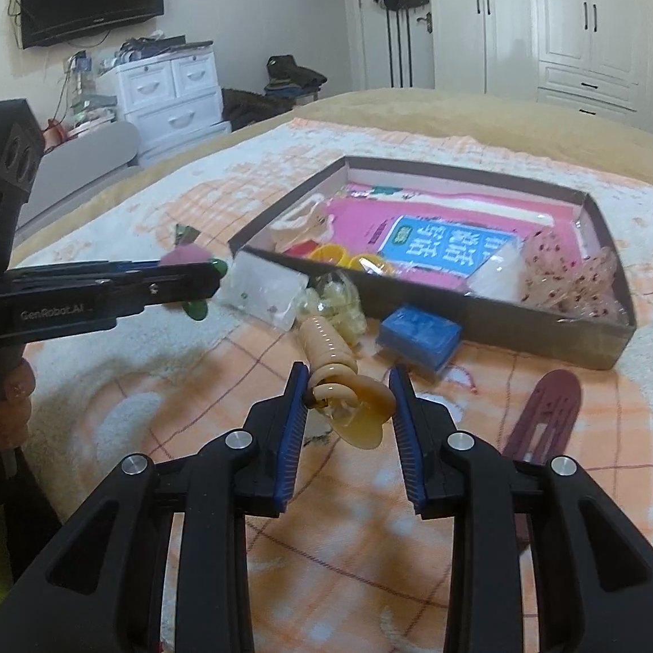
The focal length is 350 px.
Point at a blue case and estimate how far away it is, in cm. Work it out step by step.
Location: (419, 335)
Edge pixels: (382, 321), (453, 353)
Size in the image = √((453 − 382)² + (353 − 321)²) = 78 px
Actual size ≈ 4.5 cm
Depth = focal length × actual size / size in the image = 350 × 4.5 / 78 = 20.2 cm
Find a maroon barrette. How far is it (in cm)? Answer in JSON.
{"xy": [550, 409], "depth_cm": 15.7}
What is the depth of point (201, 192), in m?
0.457
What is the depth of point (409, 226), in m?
0.331
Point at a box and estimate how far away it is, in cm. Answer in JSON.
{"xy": [466, 317], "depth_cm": 20.5}
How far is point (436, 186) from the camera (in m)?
0.392
